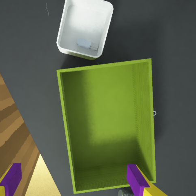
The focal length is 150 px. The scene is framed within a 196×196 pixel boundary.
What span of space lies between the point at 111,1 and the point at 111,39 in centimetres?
7.0

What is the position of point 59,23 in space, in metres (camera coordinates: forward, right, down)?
(0.283, -0.078, -0.146)

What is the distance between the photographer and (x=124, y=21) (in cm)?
30.8

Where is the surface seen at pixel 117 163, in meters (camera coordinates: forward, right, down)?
(0.352, 0.042, 0.149)

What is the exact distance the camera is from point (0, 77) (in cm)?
101.8

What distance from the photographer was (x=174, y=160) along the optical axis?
1.250 ft

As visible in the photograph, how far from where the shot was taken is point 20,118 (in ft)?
3.578

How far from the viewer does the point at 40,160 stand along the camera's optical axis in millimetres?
1285

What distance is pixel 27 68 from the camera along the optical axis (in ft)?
0.930

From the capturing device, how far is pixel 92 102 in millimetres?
318

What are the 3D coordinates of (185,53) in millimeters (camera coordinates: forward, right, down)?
(343, 177, -93)

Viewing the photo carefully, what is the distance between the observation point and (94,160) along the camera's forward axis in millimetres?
340

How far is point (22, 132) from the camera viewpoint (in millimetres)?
1031
